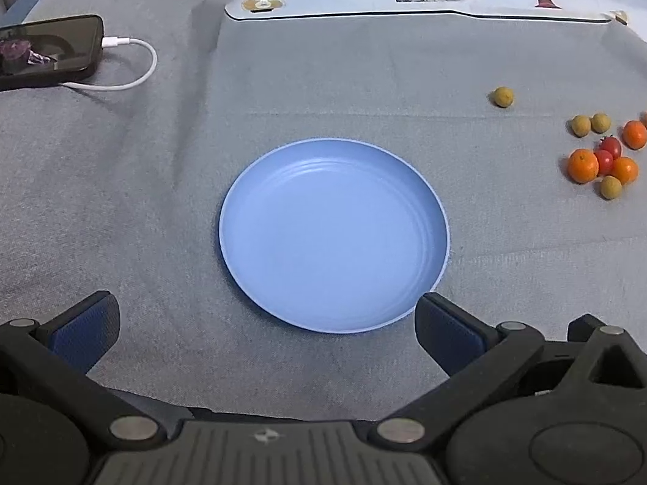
If you cut the photo in half but wanted to keep the black phone, which half would you throw away, left or right?
=> right
Tapping the black phone on its left edge sends it which way, away from the centre or toward the centre of the image?
=> toward the centre
